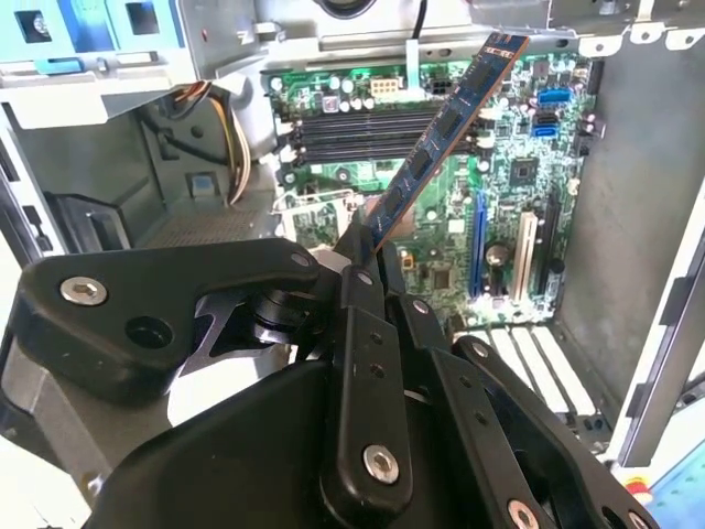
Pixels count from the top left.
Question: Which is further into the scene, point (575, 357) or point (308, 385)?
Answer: Point (575, 357) sits farther back.

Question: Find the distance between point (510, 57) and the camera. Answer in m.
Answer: Estimated at 0.123 meters.

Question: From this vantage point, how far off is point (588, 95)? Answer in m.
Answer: Maybe 0.324 meters.

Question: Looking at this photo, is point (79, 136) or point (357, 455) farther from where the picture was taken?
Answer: Looks like point (79, 136).

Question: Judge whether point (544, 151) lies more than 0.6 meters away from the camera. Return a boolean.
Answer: false

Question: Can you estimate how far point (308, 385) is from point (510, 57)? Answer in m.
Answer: They're about 0.106 meters apart.

